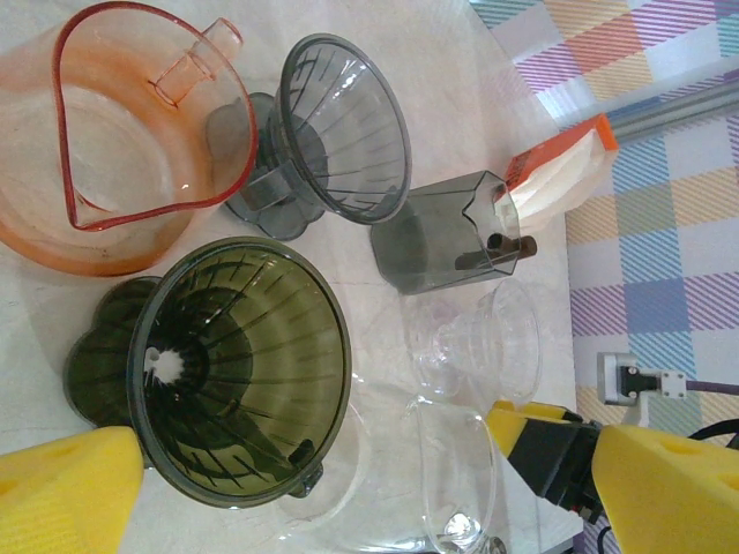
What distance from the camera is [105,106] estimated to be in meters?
0.228

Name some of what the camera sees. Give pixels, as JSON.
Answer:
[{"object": "clear ribbed plastic dripper", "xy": [485, 341]}, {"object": "clear glass vessel", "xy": [393, 462]}]

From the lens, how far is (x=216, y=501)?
15.9 cm

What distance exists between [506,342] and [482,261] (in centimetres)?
25.5

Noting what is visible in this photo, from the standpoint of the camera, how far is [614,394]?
344 mm

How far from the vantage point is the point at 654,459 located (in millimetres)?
74

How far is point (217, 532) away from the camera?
245mm

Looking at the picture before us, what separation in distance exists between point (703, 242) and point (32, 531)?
89.6 cm

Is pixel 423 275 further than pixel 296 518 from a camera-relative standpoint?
Yes

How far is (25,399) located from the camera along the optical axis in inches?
7.41

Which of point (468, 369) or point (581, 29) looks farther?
point (581, 29)

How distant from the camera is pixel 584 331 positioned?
80.6 centimetres

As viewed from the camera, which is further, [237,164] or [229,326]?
[229,326]

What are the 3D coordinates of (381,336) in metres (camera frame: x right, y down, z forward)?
(0.016, 0.047, 0.374)

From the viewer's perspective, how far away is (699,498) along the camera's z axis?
0.214 feet

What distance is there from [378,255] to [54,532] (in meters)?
0.322

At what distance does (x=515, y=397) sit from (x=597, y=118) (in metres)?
0.368

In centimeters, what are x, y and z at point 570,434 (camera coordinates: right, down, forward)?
(15.2, 11.4, 32.8)
